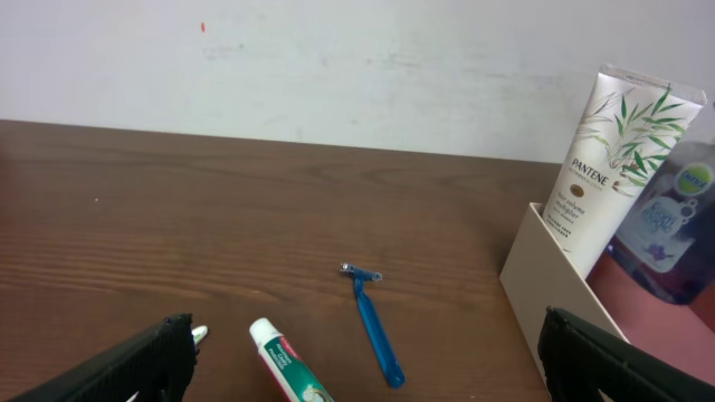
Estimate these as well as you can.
As a shutter curtain closes across the frame starting from the left, which is hidden last, the bottle at <661, 249> or the blue razor at <361, 275>? Format: JSON
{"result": "the bottle"}
Does the blue razor at <361, 275> fail to be nearer the camera than the tube at <641, 111>? Format: JSON
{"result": "yes"}
If a robot told to pick up whichever of the tube at <641, 111> or the blue razor at <361, 275> is on the right grabbed the wrong one, which did it grab? Format: JSON
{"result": "the blue razor"}
To move the tube at <641, 111> off the picture by the shortest route, should it be slid right or left? Format: JSON
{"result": "right"}
Which direction of camera yaw, left or right, would take the bottle at <661, 249> farther from the middle of the image? Format: JSON
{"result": "left"}
Scanning the photo from top to bottom, which of the bottle at <661, 249> or the tube at <641, 111> would you reach last? Format: JSON
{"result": "the bottle"}
